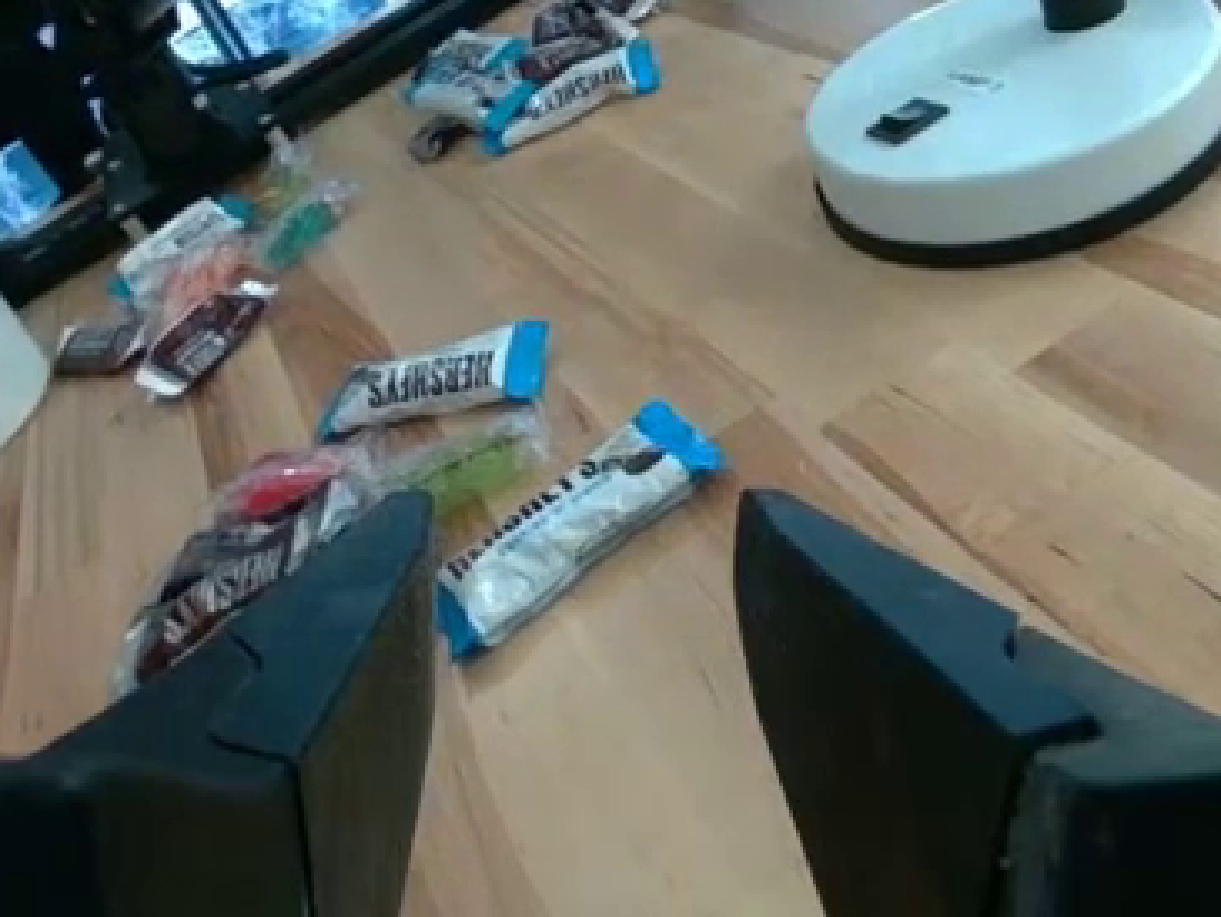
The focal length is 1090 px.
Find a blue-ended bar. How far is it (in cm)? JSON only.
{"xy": [560, 513], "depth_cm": 29.9}
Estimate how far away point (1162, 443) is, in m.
0.249
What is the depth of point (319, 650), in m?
0.071
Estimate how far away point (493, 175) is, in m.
0.530
